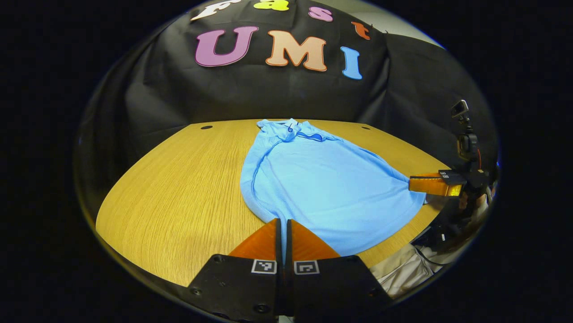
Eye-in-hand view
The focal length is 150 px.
Would you say the wooden table near [179, 179] lies more than 9 centimetres from where the camera is?
a: Yes
b: No
Answer:
a
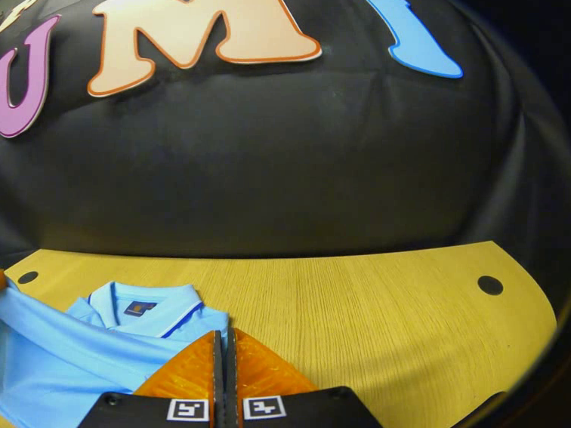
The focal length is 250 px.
Would you say the shirt near [59, 369] lies more than 8.3 centimetres from where the camera is?
a: Yes
b: No
Answer:
a
